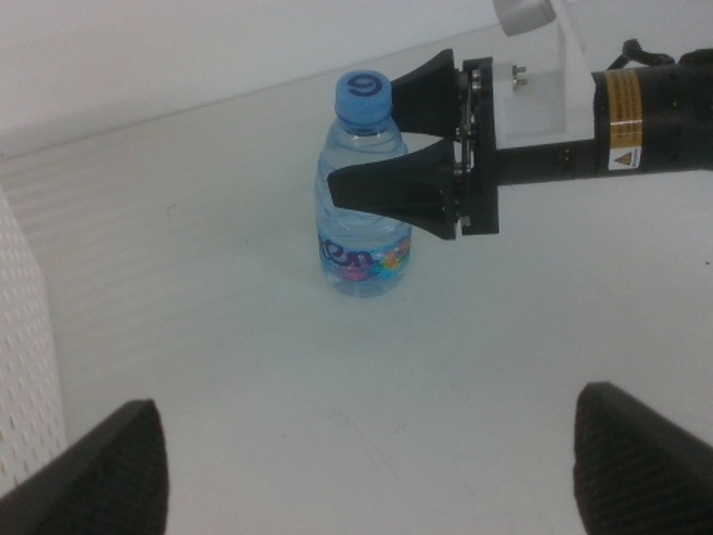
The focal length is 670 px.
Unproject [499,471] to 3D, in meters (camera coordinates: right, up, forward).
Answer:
(0.084, -0.120, 0.397)

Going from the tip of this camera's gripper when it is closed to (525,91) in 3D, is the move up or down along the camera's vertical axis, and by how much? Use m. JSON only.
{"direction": "up", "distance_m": 0.119}

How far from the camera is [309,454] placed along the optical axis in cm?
40.7

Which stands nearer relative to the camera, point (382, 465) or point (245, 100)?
point (382, 465)

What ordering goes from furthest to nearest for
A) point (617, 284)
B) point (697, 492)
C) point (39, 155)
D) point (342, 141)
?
point (39, 155), point (617, 284), point (342, 141), point (697, 492)

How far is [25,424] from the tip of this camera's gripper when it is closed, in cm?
25.3

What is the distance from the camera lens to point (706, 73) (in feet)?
1.06

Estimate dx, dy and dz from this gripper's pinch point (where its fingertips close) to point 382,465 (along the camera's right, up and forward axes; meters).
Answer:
(0.012, -0.087, 0.281)

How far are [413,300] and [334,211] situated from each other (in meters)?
0.10

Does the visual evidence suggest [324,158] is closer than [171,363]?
Yes

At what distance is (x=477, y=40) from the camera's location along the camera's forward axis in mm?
686

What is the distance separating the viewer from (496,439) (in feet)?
1.34

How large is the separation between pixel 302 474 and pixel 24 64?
385 mm

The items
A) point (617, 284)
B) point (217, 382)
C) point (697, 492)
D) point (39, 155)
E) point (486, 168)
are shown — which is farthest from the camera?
point (39, 155)

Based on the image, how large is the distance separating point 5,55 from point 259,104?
21.2 centimetres

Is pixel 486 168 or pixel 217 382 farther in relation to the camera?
pixel 217 382

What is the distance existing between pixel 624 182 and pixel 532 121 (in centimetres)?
25.1

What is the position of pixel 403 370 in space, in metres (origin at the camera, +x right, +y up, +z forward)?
(0.031, -0.068, 0.443)

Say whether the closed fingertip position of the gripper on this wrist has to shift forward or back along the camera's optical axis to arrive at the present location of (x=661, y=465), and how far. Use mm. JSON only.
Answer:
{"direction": "back", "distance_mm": 30}

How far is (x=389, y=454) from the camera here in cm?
40.5

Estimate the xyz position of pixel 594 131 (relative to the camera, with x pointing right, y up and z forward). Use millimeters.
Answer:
(117, 67, 333)

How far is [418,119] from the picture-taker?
1.306ft

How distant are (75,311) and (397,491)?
260 mm

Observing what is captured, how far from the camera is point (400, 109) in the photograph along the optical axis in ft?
1.30

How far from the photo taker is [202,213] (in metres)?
0.54

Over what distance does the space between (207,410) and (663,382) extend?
29.0cm

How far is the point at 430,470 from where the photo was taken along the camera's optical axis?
0.40 m
